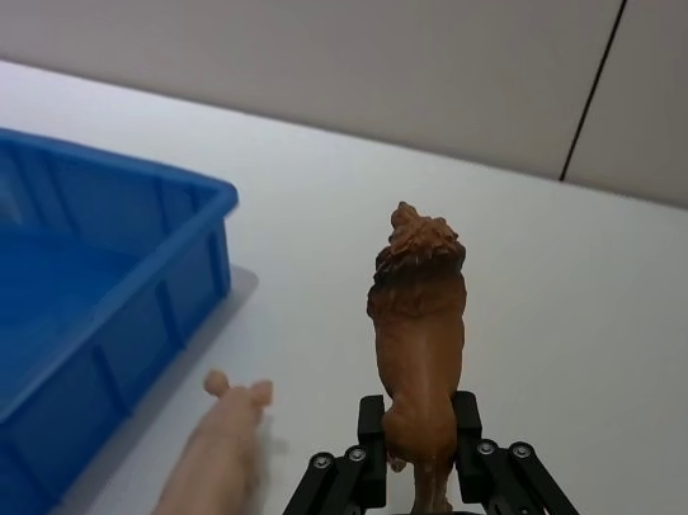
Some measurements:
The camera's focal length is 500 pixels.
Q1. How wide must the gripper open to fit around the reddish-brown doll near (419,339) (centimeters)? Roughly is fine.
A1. 3 cm

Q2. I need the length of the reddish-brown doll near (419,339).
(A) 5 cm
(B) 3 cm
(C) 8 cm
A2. (C) 8 cm

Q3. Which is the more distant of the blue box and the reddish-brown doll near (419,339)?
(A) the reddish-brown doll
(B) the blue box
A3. (B) the blue box

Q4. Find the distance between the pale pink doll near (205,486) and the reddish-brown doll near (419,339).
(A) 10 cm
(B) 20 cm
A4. (A) 10 cm

